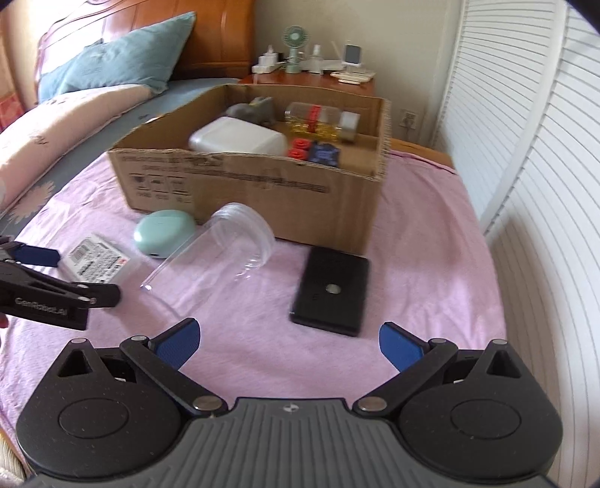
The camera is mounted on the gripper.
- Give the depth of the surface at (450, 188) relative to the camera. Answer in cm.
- 31.1 cm
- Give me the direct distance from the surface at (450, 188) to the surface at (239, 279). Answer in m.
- 0.286 m
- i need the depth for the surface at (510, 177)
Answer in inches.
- 16.7 in
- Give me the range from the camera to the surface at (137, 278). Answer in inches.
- 8.3 in
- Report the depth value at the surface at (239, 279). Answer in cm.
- 21.4 cm
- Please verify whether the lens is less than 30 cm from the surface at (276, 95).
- no
